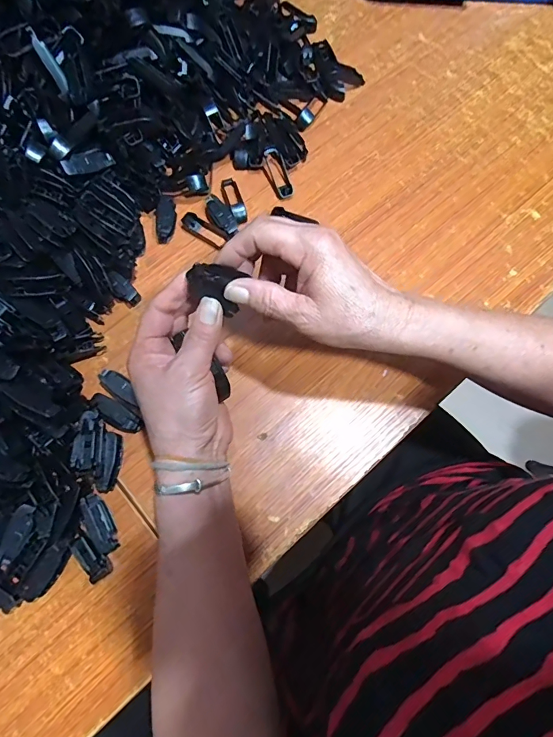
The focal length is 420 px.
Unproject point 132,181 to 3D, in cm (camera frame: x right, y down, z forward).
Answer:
(-14.2, -18.4, 41.1)

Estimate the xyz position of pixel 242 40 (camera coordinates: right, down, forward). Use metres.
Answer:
(-0.037, -0.360, 0.456)

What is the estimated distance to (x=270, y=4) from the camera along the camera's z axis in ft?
1.71

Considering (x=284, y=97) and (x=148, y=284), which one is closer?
(x=148, y=284)

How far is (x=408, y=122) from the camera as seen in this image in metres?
0.47

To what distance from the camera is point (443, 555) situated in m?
0.27

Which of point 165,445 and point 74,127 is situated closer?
point 165,445

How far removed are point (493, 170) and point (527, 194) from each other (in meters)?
0.04

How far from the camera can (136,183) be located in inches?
16.30

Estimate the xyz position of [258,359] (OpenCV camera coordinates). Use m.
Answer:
(-0.017, -0.009, 0.401)

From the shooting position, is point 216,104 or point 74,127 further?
point 216,104

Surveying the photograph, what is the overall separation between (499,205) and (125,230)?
383mm

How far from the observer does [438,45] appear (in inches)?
19.82

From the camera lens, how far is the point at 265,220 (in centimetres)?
27.7

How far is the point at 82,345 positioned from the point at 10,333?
5.9cm

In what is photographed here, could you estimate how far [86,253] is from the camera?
0.39 metres

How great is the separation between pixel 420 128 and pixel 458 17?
0.574 feet

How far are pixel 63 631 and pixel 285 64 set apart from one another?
0.60 metres

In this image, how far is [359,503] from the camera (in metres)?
0.47

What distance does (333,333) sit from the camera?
281 millimetres

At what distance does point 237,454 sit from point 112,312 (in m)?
0.19

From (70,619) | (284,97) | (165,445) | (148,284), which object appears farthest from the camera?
(284,97)

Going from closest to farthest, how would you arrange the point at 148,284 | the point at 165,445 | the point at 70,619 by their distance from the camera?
the point at 165,445 → the point at 70,619 → the point at 148,284
